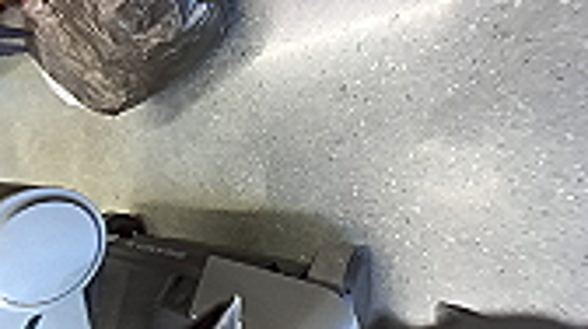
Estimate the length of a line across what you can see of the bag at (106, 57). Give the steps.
Physical size ≈ 27.9 cm
Edges: (36, 57), (197, 57)
Apparent size = 197 − 36 = 161 px
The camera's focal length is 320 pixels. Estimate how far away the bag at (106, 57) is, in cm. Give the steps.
Depth = focal length × physical size ÷ apparent size = 320 × 27.9 ÷ 161 = 55.5 cm
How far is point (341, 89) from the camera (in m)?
0.52
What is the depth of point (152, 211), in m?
0.79
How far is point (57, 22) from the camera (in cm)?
51.7
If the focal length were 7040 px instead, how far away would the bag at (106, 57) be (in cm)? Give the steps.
Depth = focal length × physical size ÷ apparent size = 7040 × 27.9 ÷ 161 = 1220.0 cm
